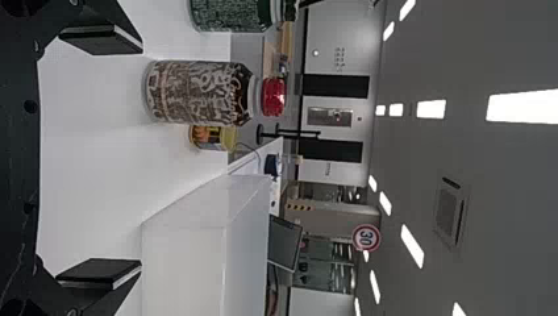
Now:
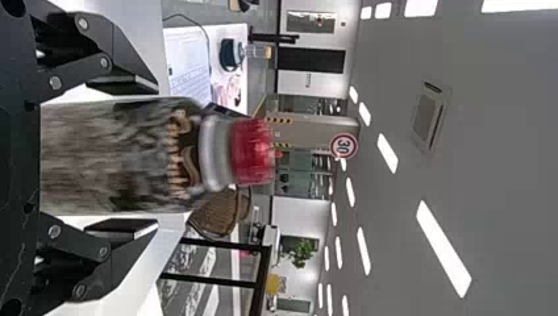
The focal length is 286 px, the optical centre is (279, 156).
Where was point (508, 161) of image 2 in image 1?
[541, 264]
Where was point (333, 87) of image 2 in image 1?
[352, 175]
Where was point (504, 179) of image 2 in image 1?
[542, 285]
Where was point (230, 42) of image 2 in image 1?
[274, 158]
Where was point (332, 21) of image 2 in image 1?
[349, 116]
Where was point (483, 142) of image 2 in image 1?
[511, 242]
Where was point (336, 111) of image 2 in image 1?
[355, 198]
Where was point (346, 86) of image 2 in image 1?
[365, 175]
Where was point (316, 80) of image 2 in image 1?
[335, 169]
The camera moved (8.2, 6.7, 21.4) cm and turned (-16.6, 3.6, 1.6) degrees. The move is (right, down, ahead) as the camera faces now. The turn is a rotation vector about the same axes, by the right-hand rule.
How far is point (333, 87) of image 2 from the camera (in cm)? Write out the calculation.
Same point in image 1: (352, 175)
Lens distortion: small
Without the rotation = (352, 175) rotated by (16.6, -3.6, -1.6) degrees = (334, 89)
Disparity in y = 89 - 87 = 2 px, too small to triangulate
Depth ≈ 1031.6 cm
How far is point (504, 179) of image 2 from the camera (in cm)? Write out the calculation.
Same point in image 1: (542, 285)
Lens distortion: small
Without the rotation = (542, 285) rotated by (16.6, -3.6, -1.6) degrees = (495, 185)
Disparity in x = 495 - 504 = -9 px, too small to triangulate
Depth ≈ 224.4 cm
